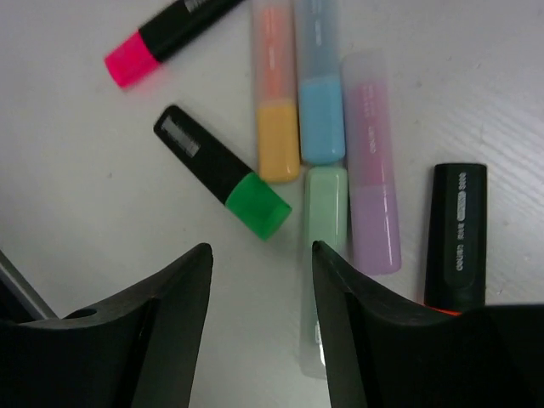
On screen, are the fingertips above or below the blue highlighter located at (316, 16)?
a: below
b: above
a

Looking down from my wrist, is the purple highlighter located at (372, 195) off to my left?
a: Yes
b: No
b

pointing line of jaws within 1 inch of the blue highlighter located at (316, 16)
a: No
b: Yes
a

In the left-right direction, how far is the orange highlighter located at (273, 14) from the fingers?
Right 0.2 inches

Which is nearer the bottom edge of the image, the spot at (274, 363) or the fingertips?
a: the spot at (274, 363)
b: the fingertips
a

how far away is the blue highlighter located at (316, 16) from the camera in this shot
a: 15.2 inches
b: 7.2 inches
b

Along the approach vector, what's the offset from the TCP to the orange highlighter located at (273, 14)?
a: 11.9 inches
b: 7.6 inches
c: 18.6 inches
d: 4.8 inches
d

